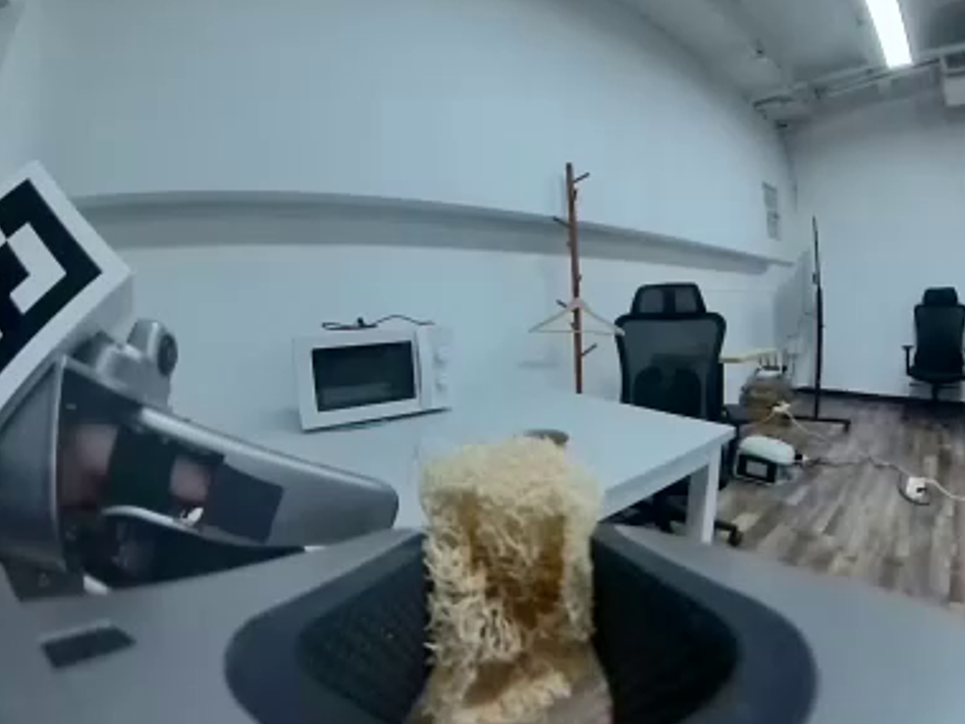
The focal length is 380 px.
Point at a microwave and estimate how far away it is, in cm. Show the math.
Position in the image: (354, 377)
Endpoints: (298, 382), (447, 368)
Apparent span = sqrt((447 - 298)^2 + (382 - 368)^2) = 150 px
Physical span: about 39.4 cm
Distance from the camera = focal length * physical span / apparent span = 380 * 39.4 / 150 = 99.8 cm
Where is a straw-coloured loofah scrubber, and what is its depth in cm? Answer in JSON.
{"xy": [511, 511], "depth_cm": 9.2}
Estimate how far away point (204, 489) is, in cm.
9.0
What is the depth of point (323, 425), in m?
0.900
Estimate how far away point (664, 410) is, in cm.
165.3
